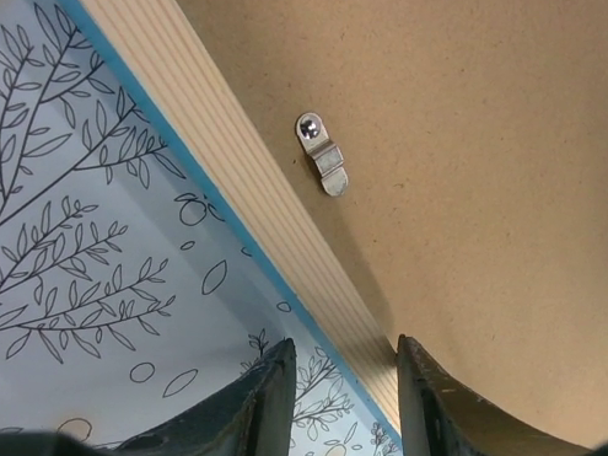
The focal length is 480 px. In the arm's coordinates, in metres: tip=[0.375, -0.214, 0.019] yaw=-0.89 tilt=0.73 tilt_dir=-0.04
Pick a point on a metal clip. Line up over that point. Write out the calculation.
Metal clip: pixel (311, 132)
Where the gripper would land: (343, 351)
Offset right in the picture ≈ -0.009 m
Offset up in the picture ≈ 0.065 m
Picture right, in the arm's axes = (cos(yaw), sin(yaw)) = (cos(-0.89), sin(-0.89)) = (0.629, -0.777)
Picture up, in the arm's axes = (-sin(yaw), cos(yaw)) = (0.777, 0.629)
Move = offset right × picture right + offset up × picture up = -0.009 × (0.629, -0.777) + 0.065 × (0.777, 0.629) = (0.045, 0.048) m
New position = tip + move = (0.375, -0.214) + (0.045, 0.048) = (0.420, -0.166) m
Distance to move = √(0.045² + 0.048²) = 0.066 m
Lined up before moving (within 0.02 m)? 0.066 ≥ 0.02, so no
